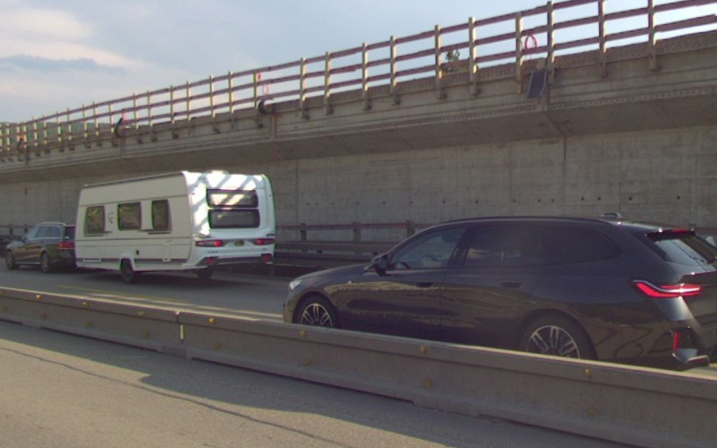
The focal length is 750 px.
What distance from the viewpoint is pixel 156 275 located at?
720 inches

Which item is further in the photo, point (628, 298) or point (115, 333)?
point (115, 333)

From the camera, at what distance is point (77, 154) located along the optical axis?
3422cm

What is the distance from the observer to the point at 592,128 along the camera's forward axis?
1670cm

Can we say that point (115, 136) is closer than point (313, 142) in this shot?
No

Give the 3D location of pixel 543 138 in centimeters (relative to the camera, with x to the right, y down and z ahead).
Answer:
(450, -203, 1782)

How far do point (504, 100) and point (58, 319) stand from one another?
1082cm

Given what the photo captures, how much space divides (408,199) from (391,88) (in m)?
3.21

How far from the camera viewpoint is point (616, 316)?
5911mm

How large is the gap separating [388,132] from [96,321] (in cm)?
1161

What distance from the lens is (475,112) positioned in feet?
59.4

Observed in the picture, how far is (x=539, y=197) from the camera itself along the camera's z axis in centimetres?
1802

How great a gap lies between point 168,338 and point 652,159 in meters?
11.5

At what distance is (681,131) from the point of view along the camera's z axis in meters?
15.4

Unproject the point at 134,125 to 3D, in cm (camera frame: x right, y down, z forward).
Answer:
(-862, -372, 3006)

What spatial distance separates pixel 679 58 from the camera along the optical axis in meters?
14.4

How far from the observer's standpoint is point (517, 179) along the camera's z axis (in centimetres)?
1847

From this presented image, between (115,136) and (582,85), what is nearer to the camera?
(582,85)

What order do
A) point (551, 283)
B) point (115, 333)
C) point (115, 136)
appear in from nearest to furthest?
point (551, 283)
point (115, 333)
point (115, 136)

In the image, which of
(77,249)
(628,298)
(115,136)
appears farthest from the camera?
(115,136)

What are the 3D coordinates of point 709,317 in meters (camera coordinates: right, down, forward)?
(2.51, 0.65, 5.13)

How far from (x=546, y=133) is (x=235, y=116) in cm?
1170

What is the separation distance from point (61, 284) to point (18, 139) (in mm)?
21307
